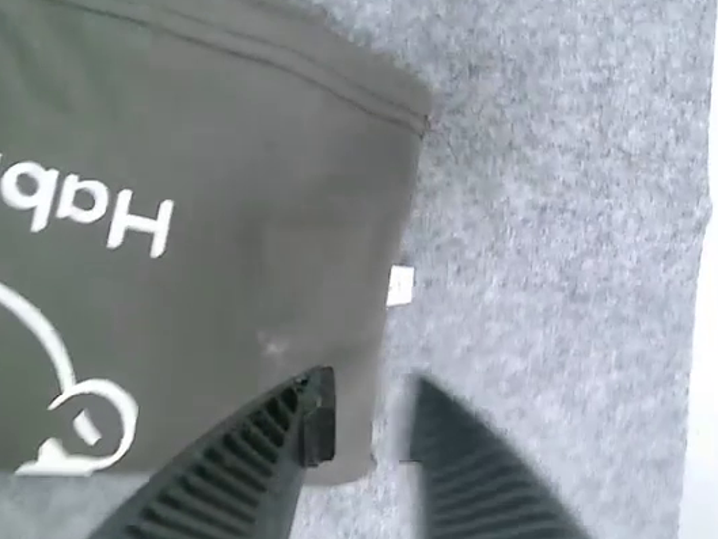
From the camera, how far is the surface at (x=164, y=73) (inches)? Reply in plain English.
Looks like 8.0 inches.

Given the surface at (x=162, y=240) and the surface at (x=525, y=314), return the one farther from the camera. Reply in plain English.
The surface at (x=525, y=314) is the more distant one.

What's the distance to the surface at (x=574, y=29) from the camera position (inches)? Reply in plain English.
It's about 10.8 inches away.

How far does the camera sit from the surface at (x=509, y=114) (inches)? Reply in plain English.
Depth: 10.5 inches.

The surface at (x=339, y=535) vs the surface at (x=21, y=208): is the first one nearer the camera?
nope

